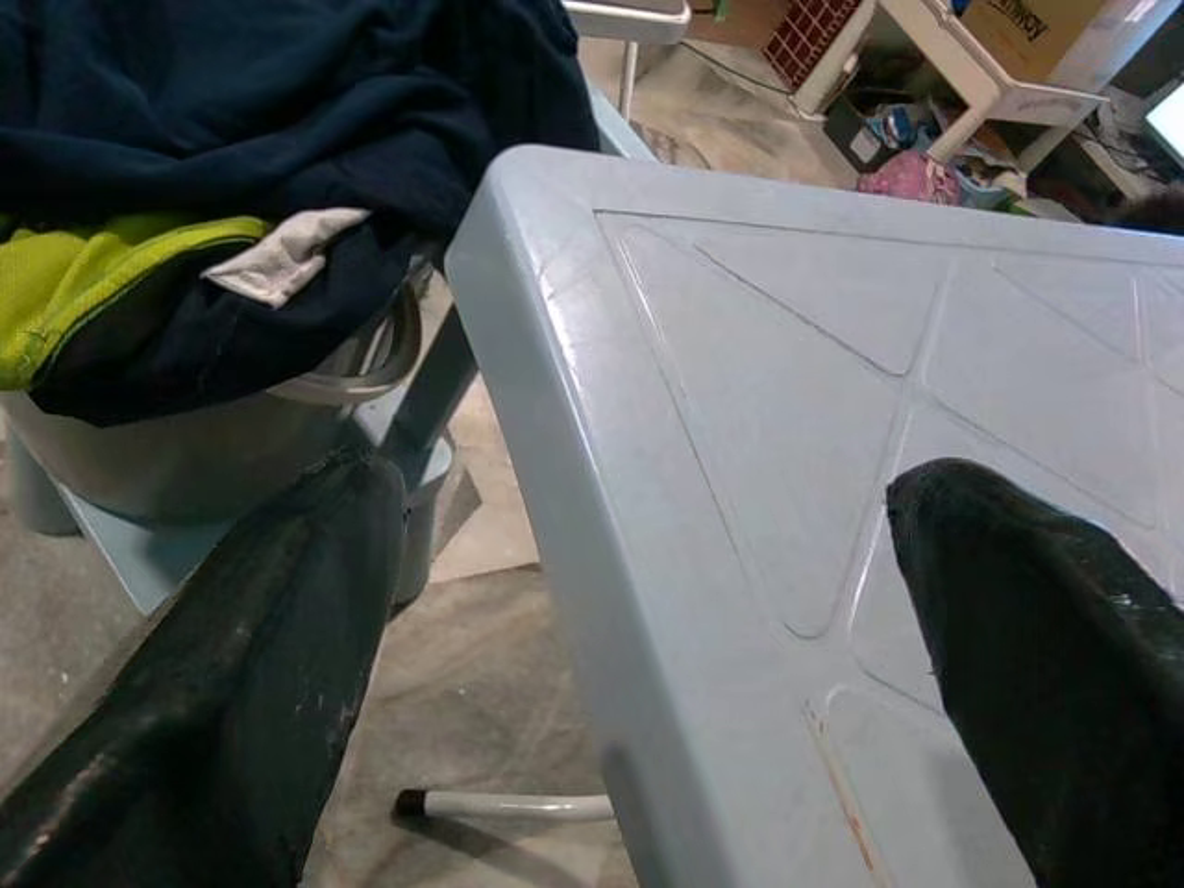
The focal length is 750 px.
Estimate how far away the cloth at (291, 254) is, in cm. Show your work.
True span ≈ 3.0 cm
Opposite edges: (276, 228), (309, 282)
Apparent span = √((309 - 276)² + (282 - 228)²) = 63 px
Distance from the camera = focal length × true span / apparent span = 750 × 3.0 / 63 = 35.7 cm
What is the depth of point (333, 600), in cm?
7.8
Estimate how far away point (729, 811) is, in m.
0.139
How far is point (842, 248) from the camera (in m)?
0.271
